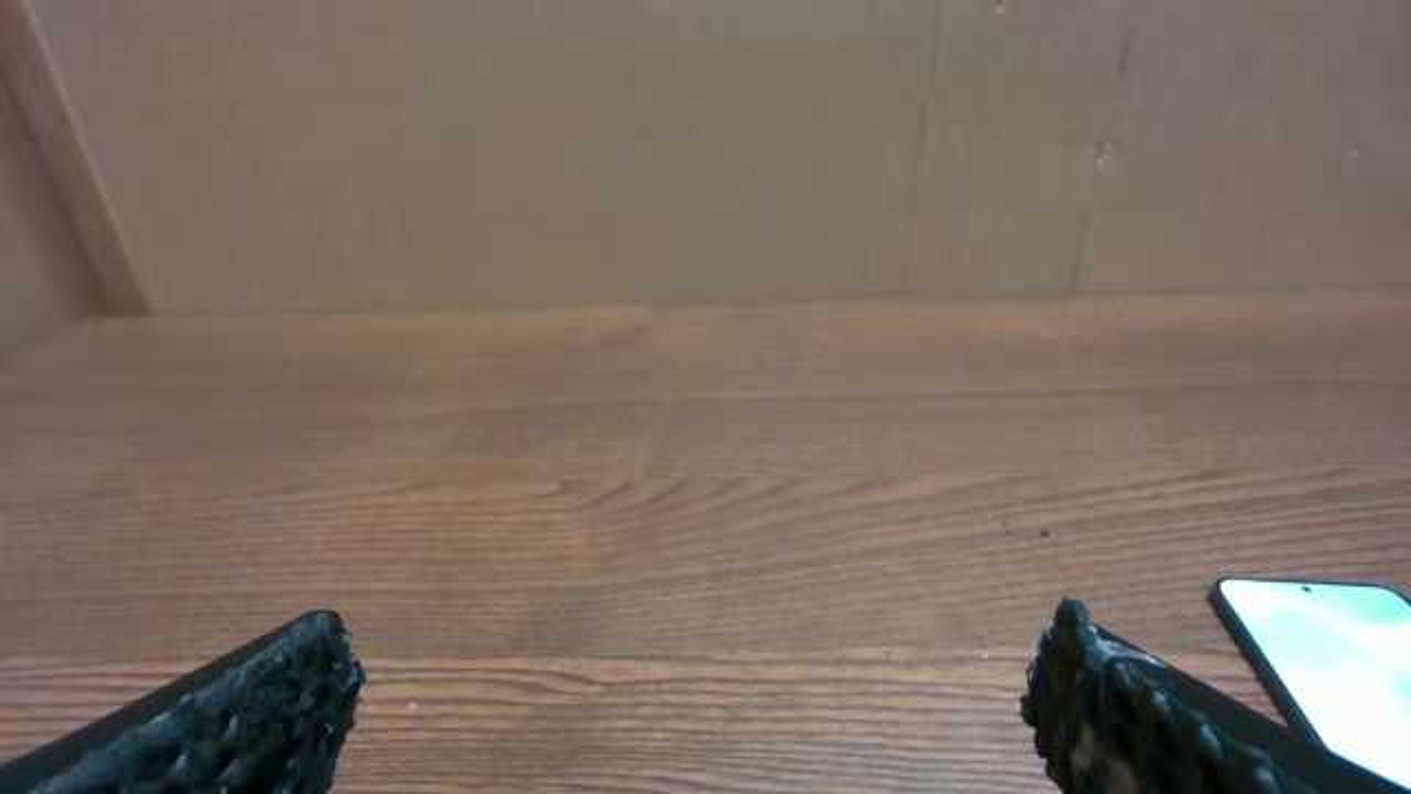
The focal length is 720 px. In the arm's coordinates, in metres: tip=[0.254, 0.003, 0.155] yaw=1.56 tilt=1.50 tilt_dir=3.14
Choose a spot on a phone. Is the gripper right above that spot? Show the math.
Phone: pixel (1319, 631)
Spot straight below the gripper: below the picture
Error right in the picture ≈ 0.251 m
Error up in the picture ≈ 0.143 m
Picture right, in the arm's axes = (cos(yaw), sin(yaw)) = (cos(1.56), sin(1.56)) = (0.011, 1.000)
Picture up, in the arm's axes = (-sin(yaw), cos(yaw)) = (-1.000, 0.011)
Move = error right · picture right + error up · picture up = 0.251 · (0.011, 1.000) + 0.143 · (-1.000, 0.011) = (-0.140, 0.253) m
Goal = tip + move = (0.254, 0.003) + (-0.140, 0.253) = (0.114, 0.256) m
Distance to move = √((-0.140)² + 0.253²) = 0.289 m
Lined up (within 0.02 m)? 0.289 ≥ 0.02, so no
